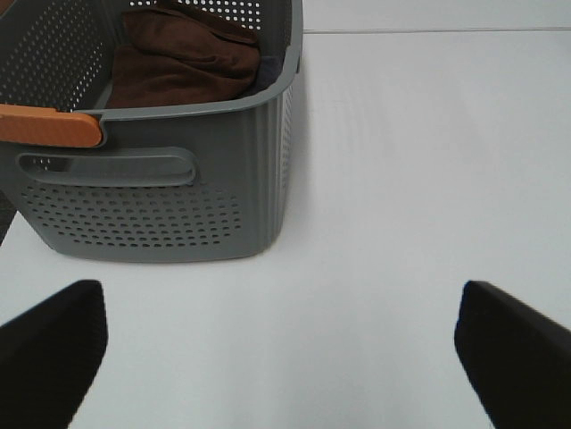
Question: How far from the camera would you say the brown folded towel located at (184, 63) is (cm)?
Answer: 49.3

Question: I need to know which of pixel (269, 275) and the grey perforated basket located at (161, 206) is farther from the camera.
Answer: pixel (269, 275)

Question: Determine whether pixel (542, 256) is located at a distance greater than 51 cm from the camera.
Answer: no

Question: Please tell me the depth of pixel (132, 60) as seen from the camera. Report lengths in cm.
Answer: 51.2

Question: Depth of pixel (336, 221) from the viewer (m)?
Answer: 0.412

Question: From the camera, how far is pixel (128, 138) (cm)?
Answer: 26.1

